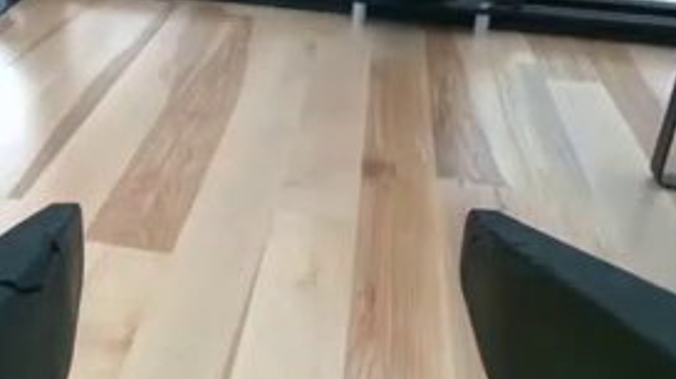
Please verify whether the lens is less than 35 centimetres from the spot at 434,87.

no

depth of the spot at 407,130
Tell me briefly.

About 54.8 centimetres.

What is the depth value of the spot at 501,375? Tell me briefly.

It's 10.2 centimetres away.

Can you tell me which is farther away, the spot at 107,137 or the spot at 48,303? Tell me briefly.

It's the spot at 107,137.

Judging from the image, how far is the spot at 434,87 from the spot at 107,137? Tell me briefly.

I'd say 24.9 centimetres.

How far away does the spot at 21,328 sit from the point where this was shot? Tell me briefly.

About 7.8 centimetres.

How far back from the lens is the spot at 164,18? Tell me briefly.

I'd say 68.6 centimetres.

